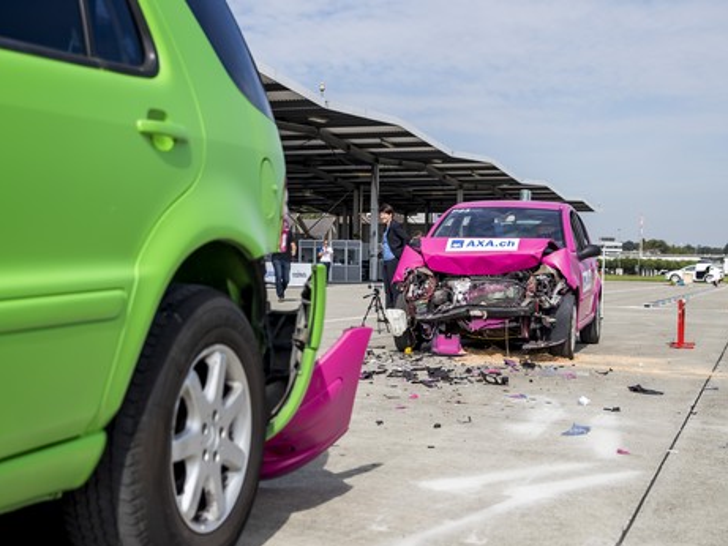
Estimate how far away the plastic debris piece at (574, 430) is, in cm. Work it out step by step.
Edge pixels: (564, 431), (590, 431)
Actual span ≈ 16.2 cm
Span in the image = 590 - 564 = 26 px
Focal length ≈ 940 px
Depth = focal length * actual span / span in the image = 940 * 16.2 / 26 = 585.7 cm
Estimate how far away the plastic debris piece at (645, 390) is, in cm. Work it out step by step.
Edge pixels: (627, 387), (664, 393)
Actual span ≈ 29.5 cm
Span in the image = sqrt((664 - 627)^2 + (393 - 387)^2) = 37 px
Depth = focal length * actual span / span in the image = 940 * 29.5 / 37 = 749.5 cm
